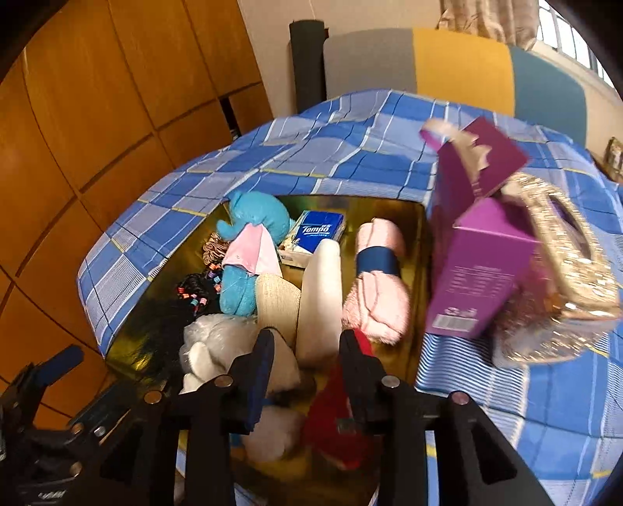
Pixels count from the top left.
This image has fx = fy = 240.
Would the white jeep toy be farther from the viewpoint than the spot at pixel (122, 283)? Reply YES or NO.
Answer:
White jeep toy not visible
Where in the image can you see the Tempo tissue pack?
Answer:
(321, 230)
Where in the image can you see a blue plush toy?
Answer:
(257, 218)
